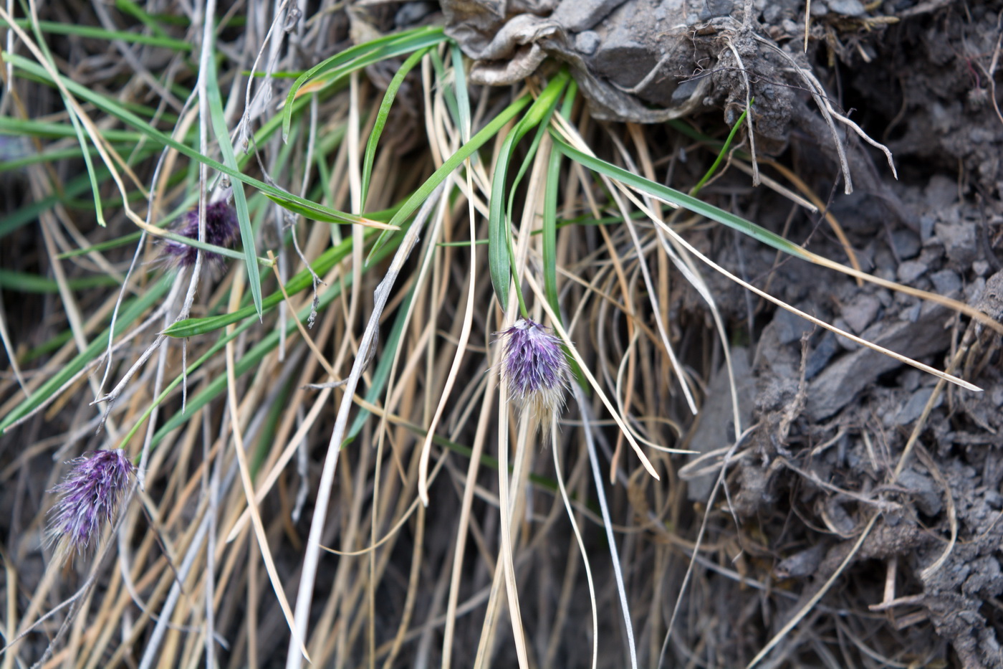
For a two-finger grasp, how wide is the purple flower head located at (88, 498)? I need it in centimetres. Roughly is fine.
1cm.
Can you see whether the gray rock located at (875, 362) or the purple flower head located at (88, 498) is farther from the camera?
The gray rock.
In the real world, how wide is the gray rock located at (875, 362)? I need it in centimetres. Roughly is fine.
1cm.
Can you tell me whether the purple flower head located at (88, 498) or the green grass blade located at (236, 187) is the bigger object?
The green grass blade.
Quick check: how far is the gray rock located at (875, 362) from the purple flower head located at (88, 498)? I need it in centimetres. Roughly is fine.
16cm.
How long is the gray rock located at (875, 362), measured along its longest visible side? I need it in centimetres. Roughly is fine.
4cm.
